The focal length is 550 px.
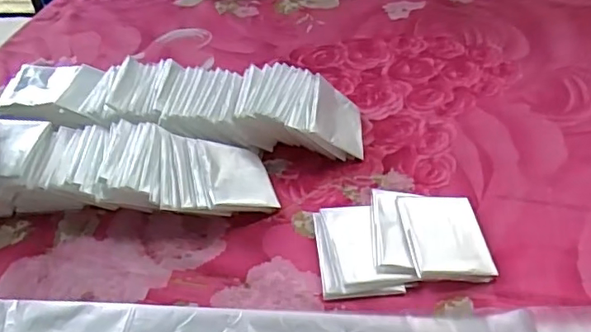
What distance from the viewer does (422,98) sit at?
60.5 cm

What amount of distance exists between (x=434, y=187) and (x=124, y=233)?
0.923ft

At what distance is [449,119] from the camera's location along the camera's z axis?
57.5 cm

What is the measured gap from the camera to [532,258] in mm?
433

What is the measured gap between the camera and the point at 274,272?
0.443 m

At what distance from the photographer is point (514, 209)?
0.475 meters

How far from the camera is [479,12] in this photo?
0.732 m

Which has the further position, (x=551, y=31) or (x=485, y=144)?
(x=551, y=31)

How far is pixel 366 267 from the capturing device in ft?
1.409

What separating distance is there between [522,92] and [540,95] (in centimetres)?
1.8

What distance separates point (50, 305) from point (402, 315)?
0.887 feet

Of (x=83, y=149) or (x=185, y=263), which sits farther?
(x=83, y=149)

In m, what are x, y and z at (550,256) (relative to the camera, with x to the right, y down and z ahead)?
(0.201, 0.071, 0.434)

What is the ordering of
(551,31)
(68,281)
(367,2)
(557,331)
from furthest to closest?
1. (367,2)
2. (551,31)
3. (68,281)
4. (557,331)

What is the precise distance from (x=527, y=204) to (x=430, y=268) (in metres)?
0.120

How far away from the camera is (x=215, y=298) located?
427 millimetres

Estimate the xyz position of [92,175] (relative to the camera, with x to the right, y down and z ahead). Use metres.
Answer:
(-0.182, 0.009, 0.492)

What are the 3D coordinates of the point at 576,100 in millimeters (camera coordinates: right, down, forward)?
(299, -70, 583)

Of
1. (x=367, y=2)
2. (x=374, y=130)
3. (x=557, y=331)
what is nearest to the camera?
(x=557, y=331)

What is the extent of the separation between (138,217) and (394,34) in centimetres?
40.4

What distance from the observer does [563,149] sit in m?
0.528

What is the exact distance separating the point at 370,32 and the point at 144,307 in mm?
458

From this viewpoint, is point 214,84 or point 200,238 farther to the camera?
point 214,84
